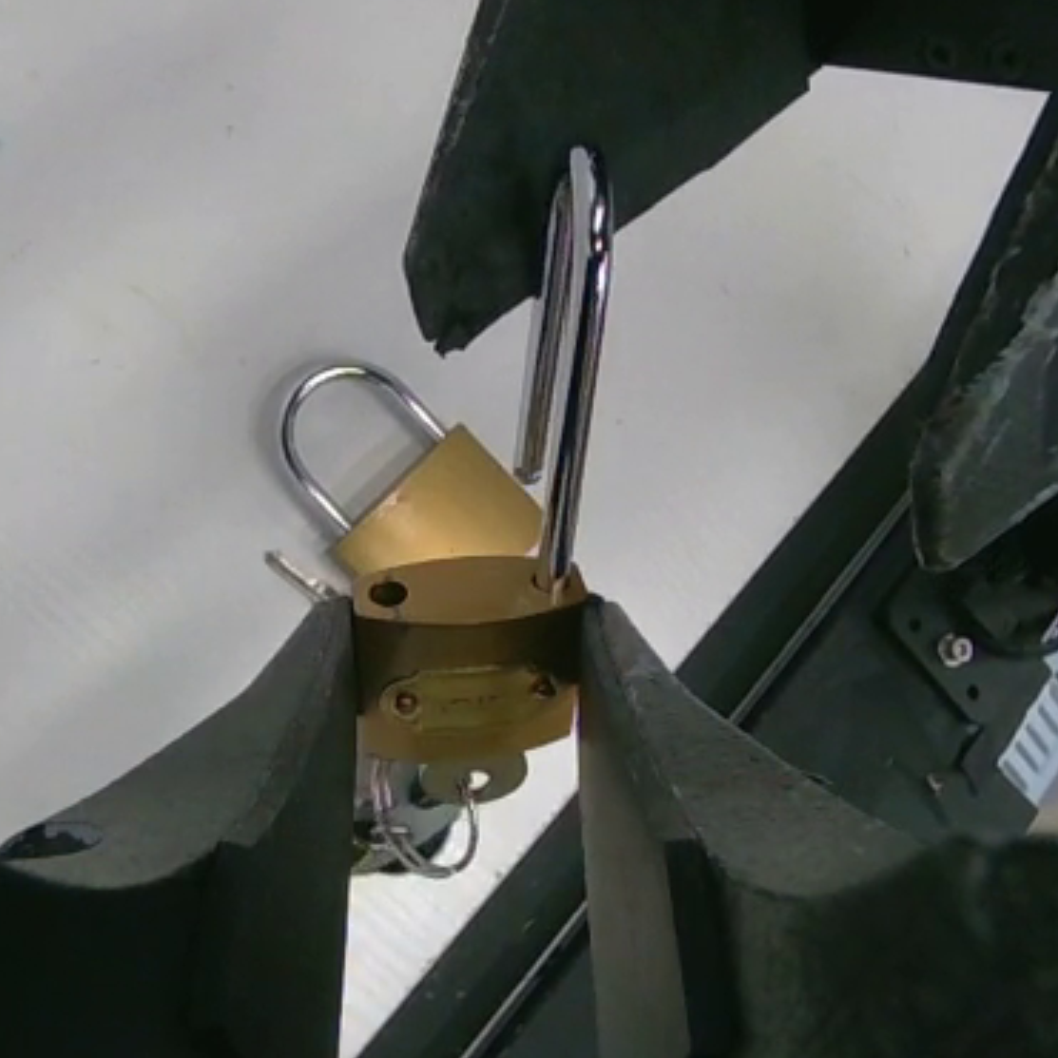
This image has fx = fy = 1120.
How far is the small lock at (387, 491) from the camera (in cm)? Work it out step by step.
True size ≈ 6.0 cm
Edge pixels: (333, 543), (458, 426)
Apparent size = √((458 - 333)² + (543 - 426)²) = 171 px
Distance from the camera = focal length × true size / apparent size = 1120 × 6.0 / 171 = 39.3 cm
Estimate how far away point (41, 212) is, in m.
0.368
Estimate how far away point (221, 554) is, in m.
0.373
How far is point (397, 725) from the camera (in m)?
0.100
